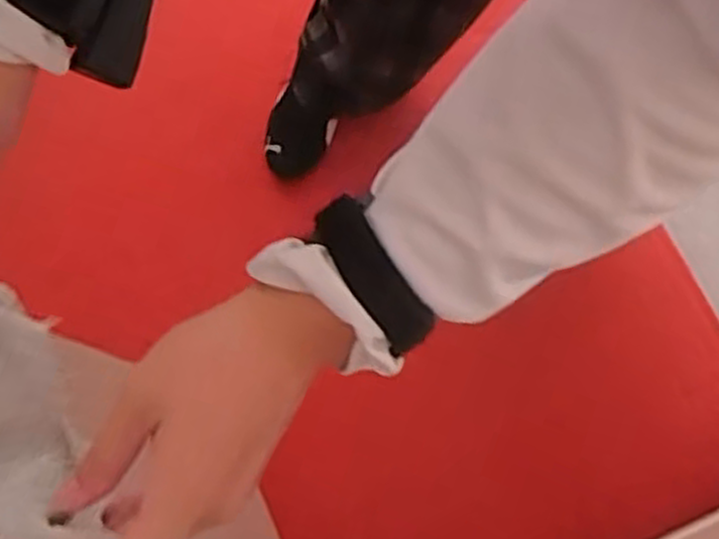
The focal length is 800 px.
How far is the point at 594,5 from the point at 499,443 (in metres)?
0.969

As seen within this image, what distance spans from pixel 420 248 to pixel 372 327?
36mm

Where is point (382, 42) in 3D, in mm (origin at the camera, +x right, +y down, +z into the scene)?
(30, -282, 965)

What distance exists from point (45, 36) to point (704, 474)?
1006 millimetres

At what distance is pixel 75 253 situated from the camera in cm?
113.7

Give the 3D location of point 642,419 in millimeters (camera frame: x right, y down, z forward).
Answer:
(406, 211, 1149)

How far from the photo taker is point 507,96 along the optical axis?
299 millimetres

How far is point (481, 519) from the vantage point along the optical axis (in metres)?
1.121

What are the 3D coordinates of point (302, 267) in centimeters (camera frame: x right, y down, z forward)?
(-2.2, -0.2, 31.7)

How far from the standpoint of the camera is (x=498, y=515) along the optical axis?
3.685 ft

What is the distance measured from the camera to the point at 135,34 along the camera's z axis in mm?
413

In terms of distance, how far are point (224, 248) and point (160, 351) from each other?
3.143 feet

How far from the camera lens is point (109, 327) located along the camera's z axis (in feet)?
3.831

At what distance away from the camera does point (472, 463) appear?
1.165m

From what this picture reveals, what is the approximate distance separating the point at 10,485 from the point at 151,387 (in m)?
0.078

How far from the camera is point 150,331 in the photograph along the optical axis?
120.3cm

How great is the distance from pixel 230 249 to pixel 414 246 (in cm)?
99.9

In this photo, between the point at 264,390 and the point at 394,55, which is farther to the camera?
the point at 394,55

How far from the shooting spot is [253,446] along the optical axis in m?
0.329
